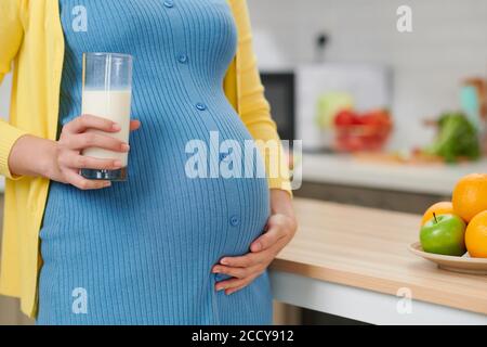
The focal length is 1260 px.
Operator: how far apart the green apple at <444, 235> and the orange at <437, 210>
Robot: 9 centimeters.
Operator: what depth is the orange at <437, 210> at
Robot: 197 centimeters.
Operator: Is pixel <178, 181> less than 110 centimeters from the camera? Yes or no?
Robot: No.
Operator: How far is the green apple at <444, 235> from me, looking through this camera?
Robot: 189 centimeters.
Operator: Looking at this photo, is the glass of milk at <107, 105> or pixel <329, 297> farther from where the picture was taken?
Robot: Pixel <329, 297>.
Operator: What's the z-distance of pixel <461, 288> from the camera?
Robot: 180 centimeters.
